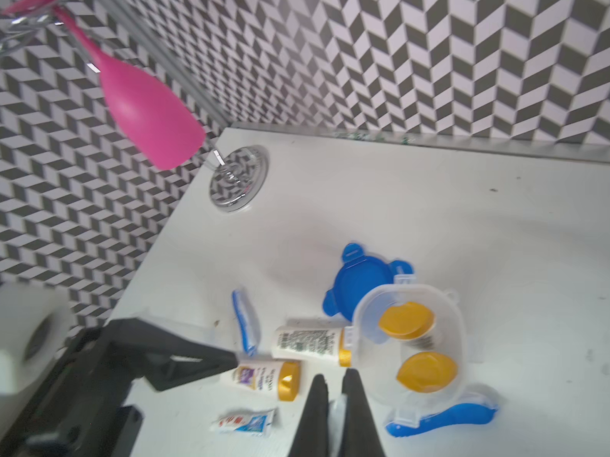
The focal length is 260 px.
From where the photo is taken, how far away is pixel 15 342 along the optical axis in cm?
11.8

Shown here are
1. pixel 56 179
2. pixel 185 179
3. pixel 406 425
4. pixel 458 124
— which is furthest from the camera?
pixel 185 179

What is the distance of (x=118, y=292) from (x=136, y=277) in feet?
0.31

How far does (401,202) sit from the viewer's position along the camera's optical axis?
370 mm

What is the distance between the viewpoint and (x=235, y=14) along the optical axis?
427 millimetres

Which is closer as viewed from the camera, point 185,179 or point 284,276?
point 284,276

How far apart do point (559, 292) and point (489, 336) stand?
80 millimetres

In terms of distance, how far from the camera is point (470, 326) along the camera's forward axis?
26.4 cm

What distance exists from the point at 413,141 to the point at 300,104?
22.4 cm

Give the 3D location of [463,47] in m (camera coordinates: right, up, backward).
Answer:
(0.172, 0.184, -0.277)

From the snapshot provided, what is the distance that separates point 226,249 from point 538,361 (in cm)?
47.2

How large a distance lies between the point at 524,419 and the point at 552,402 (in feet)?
0.09

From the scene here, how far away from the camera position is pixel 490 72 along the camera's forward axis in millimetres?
280

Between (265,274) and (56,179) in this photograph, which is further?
(56,179)

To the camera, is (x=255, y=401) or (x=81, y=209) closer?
(x=255, y=401)

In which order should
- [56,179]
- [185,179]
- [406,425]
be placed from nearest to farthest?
[406,425] < [56,179] < [185,179]

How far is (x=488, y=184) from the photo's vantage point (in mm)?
324

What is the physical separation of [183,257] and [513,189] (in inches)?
23.00

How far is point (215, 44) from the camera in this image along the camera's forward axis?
1.667 feet

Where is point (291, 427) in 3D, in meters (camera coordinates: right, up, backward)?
(-0.003, -0.050, -0.067)

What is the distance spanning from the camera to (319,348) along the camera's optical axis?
313 millimetres

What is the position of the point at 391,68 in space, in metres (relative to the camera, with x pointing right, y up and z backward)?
(0.117, 0.198, -0.345)

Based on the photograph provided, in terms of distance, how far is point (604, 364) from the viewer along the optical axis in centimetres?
20.4
